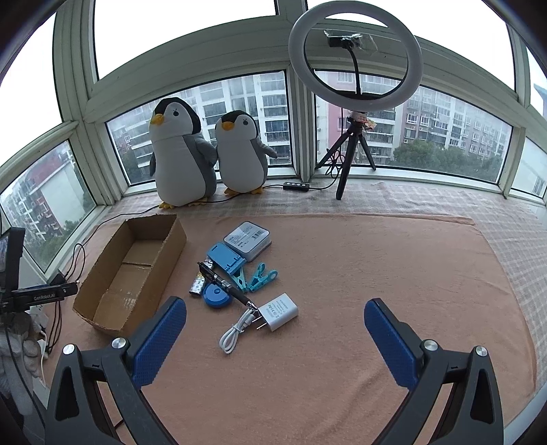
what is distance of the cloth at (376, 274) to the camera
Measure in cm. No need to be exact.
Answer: Roughly 33 cm
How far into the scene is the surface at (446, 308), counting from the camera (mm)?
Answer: Roughly 253 mm
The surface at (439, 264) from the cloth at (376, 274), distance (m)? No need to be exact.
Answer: Roughly 0.15 m
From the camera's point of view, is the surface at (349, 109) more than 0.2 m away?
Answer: Yes
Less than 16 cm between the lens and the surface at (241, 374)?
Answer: No
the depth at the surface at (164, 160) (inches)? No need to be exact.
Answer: Roughly 18 in
